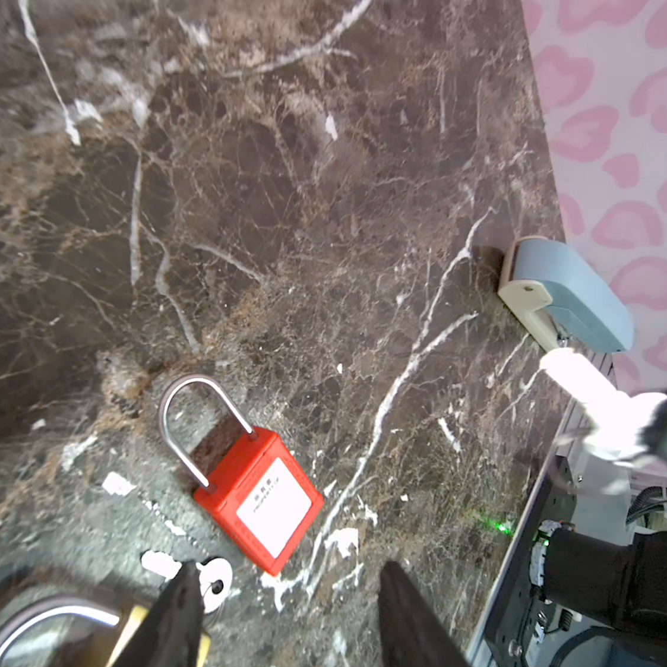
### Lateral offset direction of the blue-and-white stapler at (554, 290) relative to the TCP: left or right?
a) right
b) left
a

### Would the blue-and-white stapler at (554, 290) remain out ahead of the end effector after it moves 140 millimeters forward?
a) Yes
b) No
a

